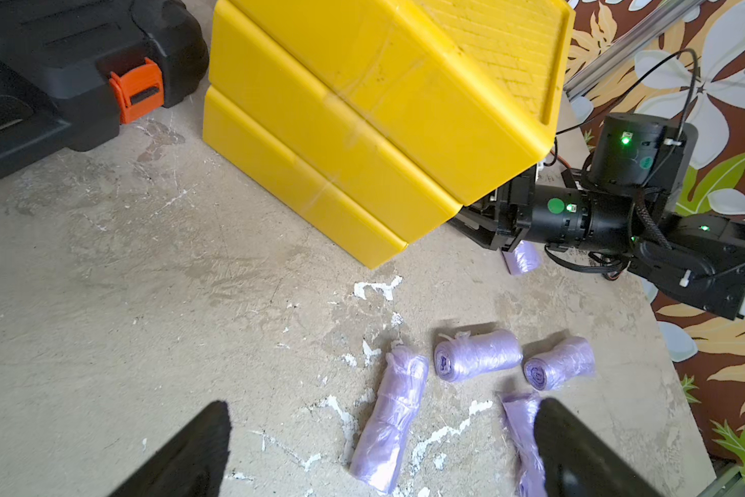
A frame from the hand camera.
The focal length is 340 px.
- the lilac roll at x=376, y=463 offset from fingertips along pointing direction: 10.1 cm
- the orange latch offset from fingertips along pointing direction: 21.5 cm
- the black tool case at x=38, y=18 offset from fingertips along pointing direction: 19.4 cm
- lateral correction for the black tool case: left: 22.7 cm
- the orange latch horizontal offset from tool tip: left: 19.0 cm
- the lilac roll at x=376, y=463 offset from gripper (L/R): left: 0.9 cm
